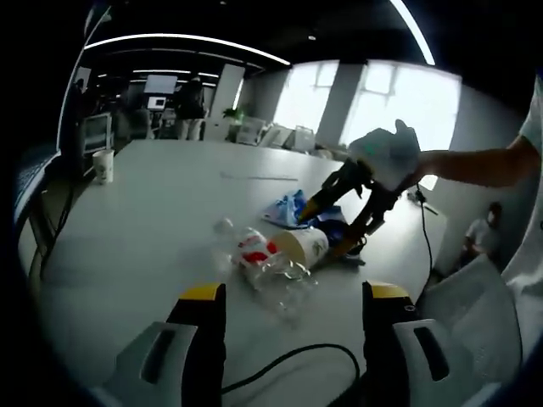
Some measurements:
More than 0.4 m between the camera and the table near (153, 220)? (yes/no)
no
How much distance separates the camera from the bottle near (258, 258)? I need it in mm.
202 mm
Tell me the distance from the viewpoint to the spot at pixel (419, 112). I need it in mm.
1735 mm
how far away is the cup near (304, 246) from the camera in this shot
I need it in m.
0.23 m
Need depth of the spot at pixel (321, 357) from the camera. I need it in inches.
6 in
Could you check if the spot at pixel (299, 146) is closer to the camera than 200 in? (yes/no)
yes
